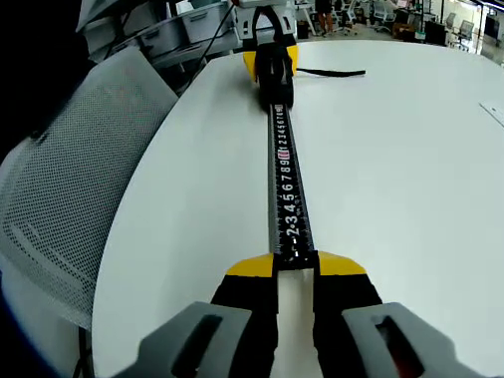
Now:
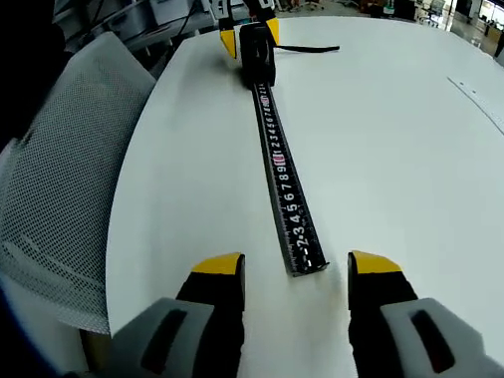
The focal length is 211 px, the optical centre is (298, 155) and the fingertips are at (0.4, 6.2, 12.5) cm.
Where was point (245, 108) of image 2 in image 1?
[259, 128]
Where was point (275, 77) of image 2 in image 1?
[293, 98]
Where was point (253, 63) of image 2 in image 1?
[269, 82]
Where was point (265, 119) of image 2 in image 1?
[277, 139]
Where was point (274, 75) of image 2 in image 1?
[292, 96]
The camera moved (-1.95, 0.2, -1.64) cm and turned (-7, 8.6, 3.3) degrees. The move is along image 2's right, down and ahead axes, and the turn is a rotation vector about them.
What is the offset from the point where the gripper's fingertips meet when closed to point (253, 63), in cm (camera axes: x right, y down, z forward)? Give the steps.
Match in image 1: (269, 82)
Lens distortion: too large to triangulate
Depth ≈ 26.1 cm
Right of the camera ≈ -6.1 cm
Down from the camera ≈ -12.4 cm
Offset = (right, down, depth) − fingertips = (-6.1, -12.4, 26.1) − (0.4, 6.2, 12.5) = (-6.5, -18.6, 13.6) cm
Would the fingertips close on that exact spot? no
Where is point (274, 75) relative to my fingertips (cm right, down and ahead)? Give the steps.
Match in image 1: (292, 96)
Lens distortion: too large to triangulate
Depth ≈ 27.7 cm
Right of the camera ≈ -3.3 cm
Down from the camera ≈ -11.1 cm
Offset = (right, down, depth) − fingertips = (-3.3, -11.1, 27.7) − (0.4, 6.2, 12.5) = (-3.7, -17.3, 15.2) cm
Would the fingertips close on that exact spot? no
